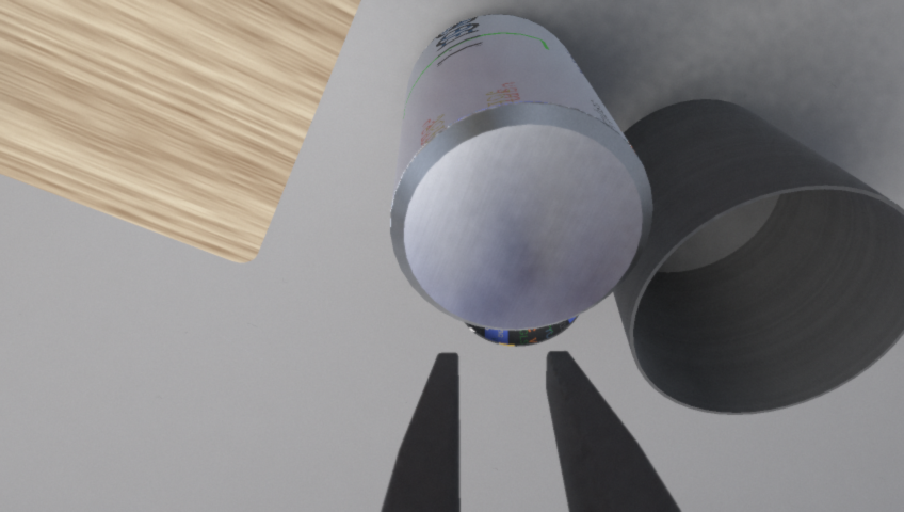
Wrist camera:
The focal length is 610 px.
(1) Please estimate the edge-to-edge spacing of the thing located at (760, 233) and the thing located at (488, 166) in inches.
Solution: 0.6 inches
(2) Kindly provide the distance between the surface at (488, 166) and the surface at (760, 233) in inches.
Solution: 7.6 inches
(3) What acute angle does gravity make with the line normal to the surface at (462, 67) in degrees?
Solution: 90 deg
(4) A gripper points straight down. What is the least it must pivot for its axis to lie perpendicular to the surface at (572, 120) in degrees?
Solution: 45 deg
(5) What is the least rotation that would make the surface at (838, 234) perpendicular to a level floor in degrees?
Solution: 3 deg
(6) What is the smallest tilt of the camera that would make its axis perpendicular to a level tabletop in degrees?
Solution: 33 deg
